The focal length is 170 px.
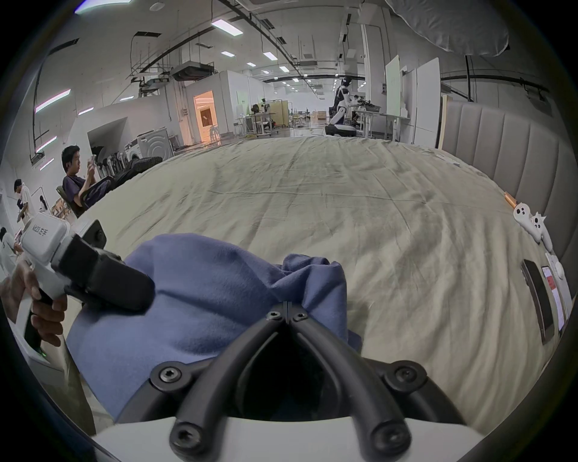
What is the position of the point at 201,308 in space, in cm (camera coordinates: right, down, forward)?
(-6.5, 5.7, 10.8)

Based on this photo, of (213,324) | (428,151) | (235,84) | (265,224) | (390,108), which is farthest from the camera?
(235,84)

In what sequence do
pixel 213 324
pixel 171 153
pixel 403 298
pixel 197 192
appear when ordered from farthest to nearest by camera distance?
pixel 171 153, pixel 197 192, pixel 403 298, pixel 213 324

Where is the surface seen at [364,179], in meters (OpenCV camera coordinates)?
(0.156, -0.109, 0.324)

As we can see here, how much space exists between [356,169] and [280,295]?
361 millimetres

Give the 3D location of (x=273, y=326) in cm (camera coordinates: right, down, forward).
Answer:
(-0.8, 4.9, 7.9)

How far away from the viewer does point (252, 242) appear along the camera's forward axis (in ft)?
0.63

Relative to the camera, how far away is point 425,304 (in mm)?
112

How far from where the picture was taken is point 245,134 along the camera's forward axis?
18.456 ft

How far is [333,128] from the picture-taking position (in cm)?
330.2

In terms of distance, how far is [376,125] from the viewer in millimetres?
3996

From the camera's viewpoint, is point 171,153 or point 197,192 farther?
point 171,153

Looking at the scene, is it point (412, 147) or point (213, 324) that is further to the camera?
point (412, 147)

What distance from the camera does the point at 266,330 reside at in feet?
0.25

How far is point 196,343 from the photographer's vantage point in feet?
0.29

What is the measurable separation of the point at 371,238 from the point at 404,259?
0.05m

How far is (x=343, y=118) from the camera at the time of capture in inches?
128.96

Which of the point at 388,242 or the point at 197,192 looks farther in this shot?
the point at 197,192

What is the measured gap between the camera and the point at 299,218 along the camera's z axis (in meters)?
0.23

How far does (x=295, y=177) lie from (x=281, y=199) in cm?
9.5

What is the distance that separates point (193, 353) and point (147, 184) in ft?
2.28

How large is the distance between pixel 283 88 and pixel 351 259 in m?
7.78

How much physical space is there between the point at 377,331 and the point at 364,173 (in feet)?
1.10
